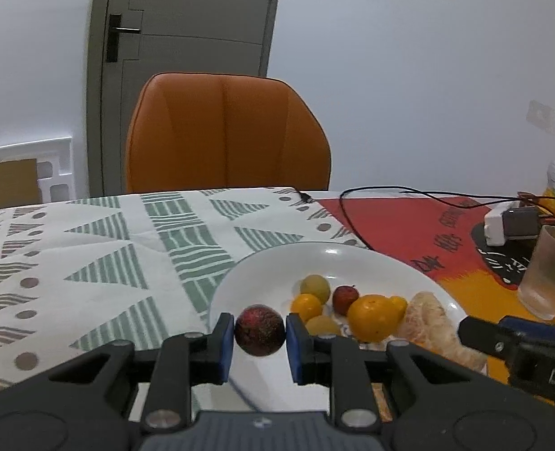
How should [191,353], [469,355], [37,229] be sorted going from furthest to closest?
1. [37,229]
2. [469,355]
3. [191,353]

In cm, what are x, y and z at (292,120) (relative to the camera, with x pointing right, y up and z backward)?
(3.6, 25.0, -76.8)

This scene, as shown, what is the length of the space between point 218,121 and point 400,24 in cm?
66.1

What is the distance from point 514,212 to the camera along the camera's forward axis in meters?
0.450

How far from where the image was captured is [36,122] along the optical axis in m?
1.190

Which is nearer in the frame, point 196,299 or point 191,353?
point 191,353

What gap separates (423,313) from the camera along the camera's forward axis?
0.776 ft

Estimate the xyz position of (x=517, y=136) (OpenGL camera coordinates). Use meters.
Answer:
(0.555, 0.210, -0.606)

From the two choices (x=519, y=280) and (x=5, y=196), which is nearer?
(x=519, y=280)

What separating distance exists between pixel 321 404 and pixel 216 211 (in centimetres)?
28.0

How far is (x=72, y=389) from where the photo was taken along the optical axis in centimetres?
5.8

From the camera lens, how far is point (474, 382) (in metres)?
0.064

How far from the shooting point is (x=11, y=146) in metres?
1.145

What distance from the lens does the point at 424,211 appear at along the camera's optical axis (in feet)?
1.854

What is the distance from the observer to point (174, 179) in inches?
24.70

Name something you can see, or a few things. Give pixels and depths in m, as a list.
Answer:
- dark red round fruit [259, 330]: 0.130 m
- small red fruit [345, 299]: 0.265 m
- white plate [265, 270]: 0.270 m
- peeled pomelo segment [429, 326]: 0.227 m

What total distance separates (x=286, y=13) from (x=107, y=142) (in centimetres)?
106.5

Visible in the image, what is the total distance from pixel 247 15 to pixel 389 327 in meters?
1.660
